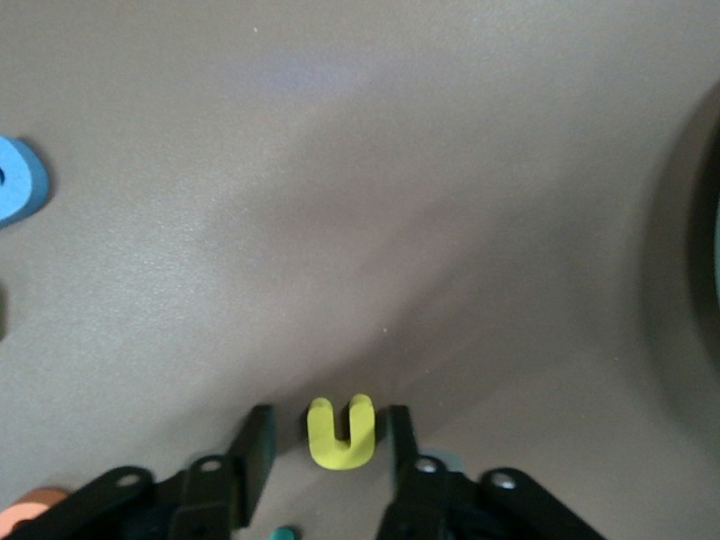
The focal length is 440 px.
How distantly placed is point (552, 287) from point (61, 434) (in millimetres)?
183

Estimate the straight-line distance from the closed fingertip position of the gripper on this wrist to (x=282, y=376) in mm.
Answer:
30

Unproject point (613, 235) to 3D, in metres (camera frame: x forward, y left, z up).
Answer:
(0.156, -0.091, 0.013)

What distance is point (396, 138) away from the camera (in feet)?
0.49

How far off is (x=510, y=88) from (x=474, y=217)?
0.151 feet

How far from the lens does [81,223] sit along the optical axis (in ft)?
0.48

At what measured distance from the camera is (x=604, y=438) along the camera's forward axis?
0.17 meters

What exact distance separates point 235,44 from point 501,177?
100mm

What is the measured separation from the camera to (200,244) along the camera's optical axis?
0.15m

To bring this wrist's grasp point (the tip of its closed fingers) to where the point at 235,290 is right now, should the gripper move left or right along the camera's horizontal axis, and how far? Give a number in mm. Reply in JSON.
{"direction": "left", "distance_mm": 33}

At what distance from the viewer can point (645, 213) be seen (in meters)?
0.16

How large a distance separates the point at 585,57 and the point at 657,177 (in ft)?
0.16

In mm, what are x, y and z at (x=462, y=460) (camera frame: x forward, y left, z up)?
(163, -38, -71)

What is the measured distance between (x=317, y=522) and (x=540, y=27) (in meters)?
0.20

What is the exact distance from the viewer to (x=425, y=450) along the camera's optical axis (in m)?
0.16

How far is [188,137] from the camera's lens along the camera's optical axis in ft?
0.47

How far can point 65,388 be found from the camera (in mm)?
151

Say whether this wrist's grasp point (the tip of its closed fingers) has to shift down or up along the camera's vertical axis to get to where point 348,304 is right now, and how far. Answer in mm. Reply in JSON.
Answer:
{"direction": "up", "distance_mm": 48}

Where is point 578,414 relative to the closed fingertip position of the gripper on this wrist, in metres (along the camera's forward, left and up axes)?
(0.000, -0.093, 0.006)

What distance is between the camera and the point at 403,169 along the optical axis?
0.492 ft

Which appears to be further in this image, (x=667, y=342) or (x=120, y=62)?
(x=667, y=342)

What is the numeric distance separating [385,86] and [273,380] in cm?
10.9

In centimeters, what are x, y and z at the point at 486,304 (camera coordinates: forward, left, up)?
(15.7, -4.5, -1.2)
